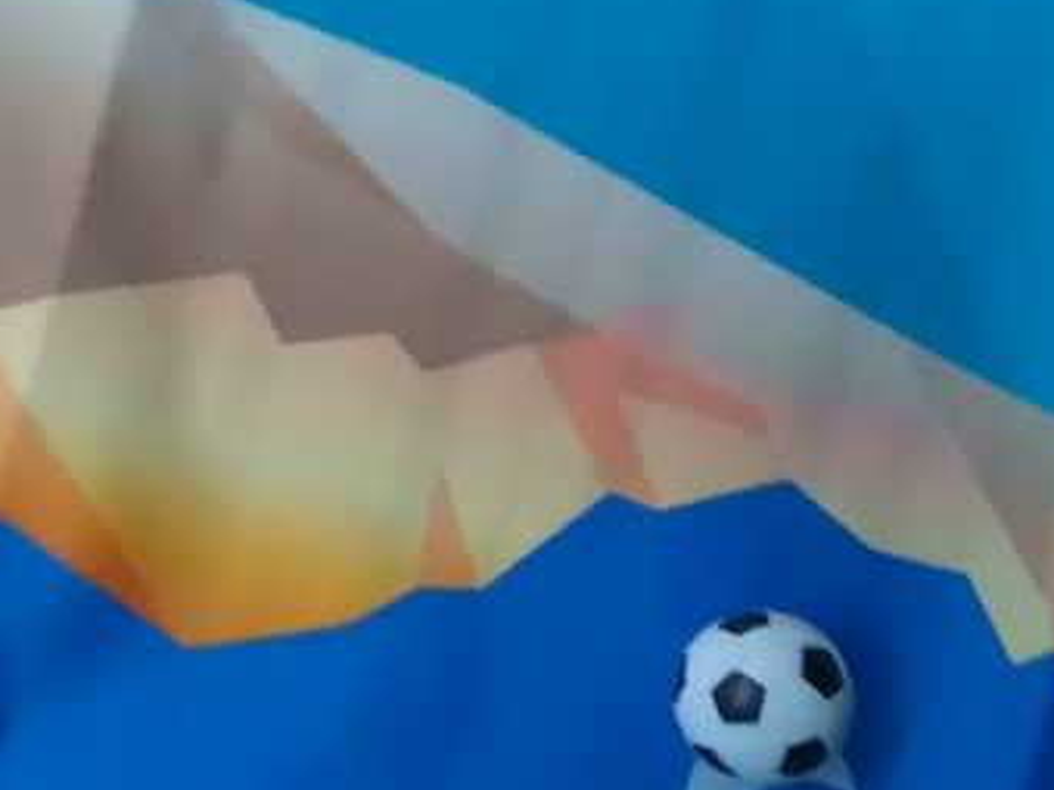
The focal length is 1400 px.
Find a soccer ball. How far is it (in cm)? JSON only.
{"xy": [763, 676], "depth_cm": 27.4}
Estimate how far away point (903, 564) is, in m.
0.303
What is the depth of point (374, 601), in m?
0.308
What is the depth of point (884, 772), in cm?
30.2
